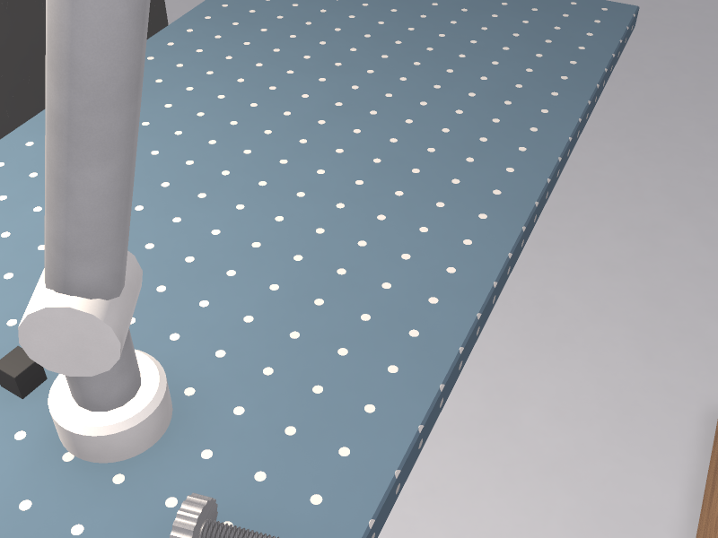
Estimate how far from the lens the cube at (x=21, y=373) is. Roughly 55.7 cm
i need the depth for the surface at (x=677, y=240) Roughly 173.7 cm
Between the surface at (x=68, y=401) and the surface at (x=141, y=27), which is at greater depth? The surface at (x=68, y=401)
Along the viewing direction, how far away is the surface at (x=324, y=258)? Roughly 68.0 cm
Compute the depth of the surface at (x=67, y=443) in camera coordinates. Roughly 52.2 cm
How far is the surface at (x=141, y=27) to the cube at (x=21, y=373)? Roughly 28.9 cm
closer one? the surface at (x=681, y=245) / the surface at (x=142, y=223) The surface at (x=142, y=223)
